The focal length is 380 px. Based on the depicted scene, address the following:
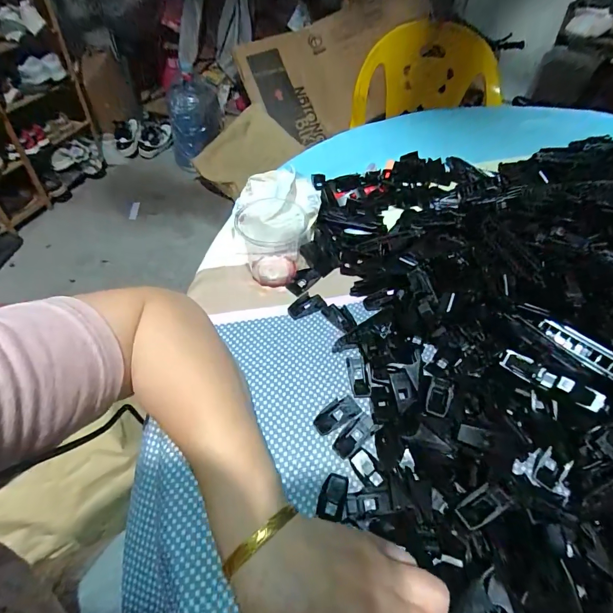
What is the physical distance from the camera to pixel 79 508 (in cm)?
75.8

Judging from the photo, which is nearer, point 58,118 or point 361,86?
point 361,86

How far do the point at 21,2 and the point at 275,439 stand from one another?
89.46 inches

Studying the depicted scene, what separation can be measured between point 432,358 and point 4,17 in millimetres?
2171

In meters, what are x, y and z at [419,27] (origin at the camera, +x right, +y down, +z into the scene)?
(0.444, -1.099, 1.476)

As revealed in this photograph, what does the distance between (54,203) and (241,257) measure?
2.026m

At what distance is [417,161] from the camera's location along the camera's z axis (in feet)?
1.991

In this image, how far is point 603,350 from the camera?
30.2 centimetres

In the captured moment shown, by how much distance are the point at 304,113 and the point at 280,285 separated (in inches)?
80.96

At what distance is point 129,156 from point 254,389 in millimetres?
2591

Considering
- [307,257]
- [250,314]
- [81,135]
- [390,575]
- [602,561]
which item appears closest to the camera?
[390,575]

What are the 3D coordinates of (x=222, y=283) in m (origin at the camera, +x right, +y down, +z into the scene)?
(-0.093, -0.026, 0.418)

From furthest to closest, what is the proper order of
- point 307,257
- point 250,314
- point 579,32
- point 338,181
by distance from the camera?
point 579,32
point 338,181
point 307,257
point 250,314

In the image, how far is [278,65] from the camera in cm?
221.5

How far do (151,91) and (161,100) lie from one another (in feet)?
0.397

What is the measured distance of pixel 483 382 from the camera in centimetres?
33.3

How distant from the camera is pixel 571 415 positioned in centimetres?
29.9

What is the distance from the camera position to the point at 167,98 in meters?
2.298

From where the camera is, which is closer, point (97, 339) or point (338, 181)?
point (97, 339)

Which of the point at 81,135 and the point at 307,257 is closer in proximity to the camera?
the point at 307,257

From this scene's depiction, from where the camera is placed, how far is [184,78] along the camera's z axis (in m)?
2.039

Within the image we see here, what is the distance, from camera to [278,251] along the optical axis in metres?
0.446

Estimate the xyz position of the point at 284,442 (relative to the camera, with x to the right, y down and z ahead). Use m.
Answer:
(-0.018, 0.110, 0.302)
